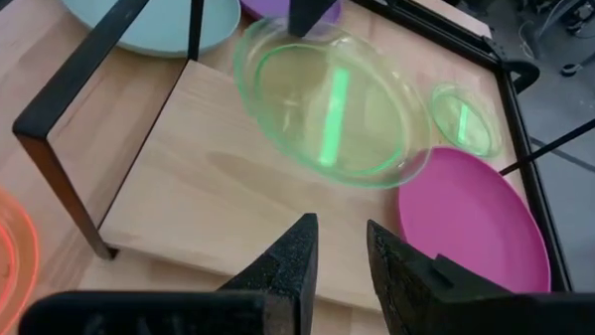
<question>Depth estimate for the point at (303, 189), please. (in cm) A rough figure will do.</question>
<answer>Around 30 cm</answer>
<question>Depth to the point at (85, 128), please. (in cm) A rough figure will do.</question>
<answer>Around 30 cm</answer>
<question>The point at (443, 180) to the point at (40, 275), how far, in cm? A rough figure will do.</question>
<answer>Around 38 cm</answer>
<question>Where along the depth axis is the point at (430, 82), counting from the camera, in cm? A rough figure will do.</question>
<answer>Around 55 cm</answer>
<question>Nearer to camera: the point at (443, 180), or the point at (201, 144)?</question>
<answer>The point at (201, 144)</answer>
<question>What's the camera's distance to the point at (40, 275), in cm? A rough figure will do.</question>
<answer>Around 24 cm</answer>
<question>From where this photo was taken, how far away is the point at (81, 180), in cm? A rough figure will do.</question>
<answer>Around 28 cm</answer>
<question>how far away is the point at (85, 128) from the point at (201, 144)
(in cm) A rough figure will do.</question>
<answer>Around 11 cm</answer>
